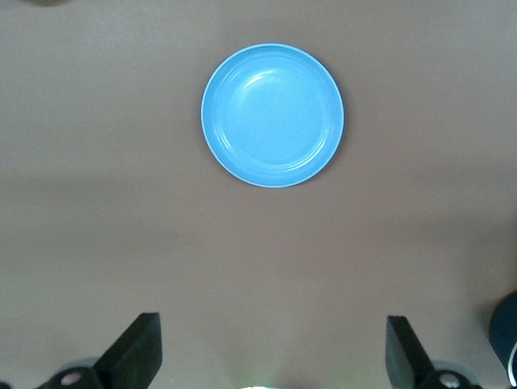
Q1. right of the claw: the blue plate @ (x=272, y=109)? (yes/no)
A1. no

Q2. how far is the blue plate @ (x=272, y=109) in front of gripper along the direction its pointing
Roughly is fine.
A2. roughly 40 cm

